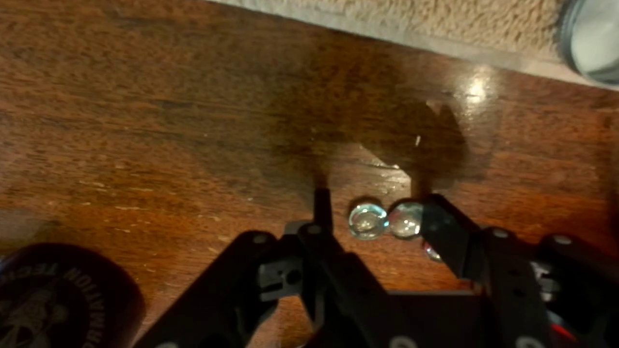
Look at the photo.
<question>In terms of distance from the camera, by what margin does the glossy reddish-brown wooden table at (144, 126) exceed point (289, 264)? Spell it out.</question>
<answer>Four centimetres.</answer>
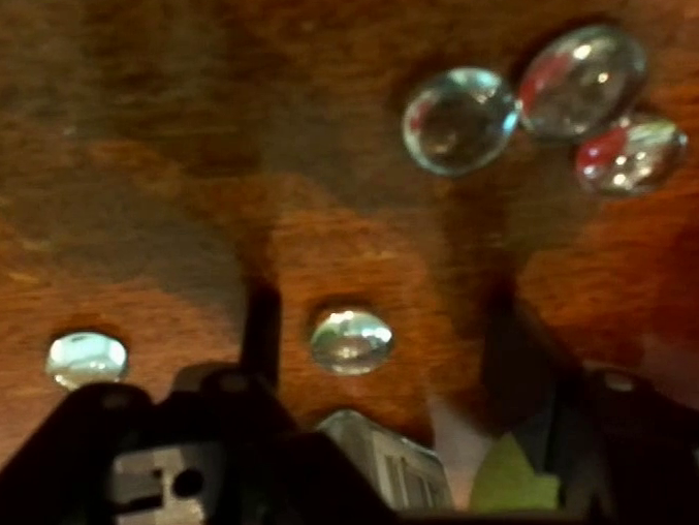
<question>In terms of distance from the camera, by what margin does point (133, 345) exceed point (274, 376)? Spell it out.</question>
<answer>Four centimetres.</answer>
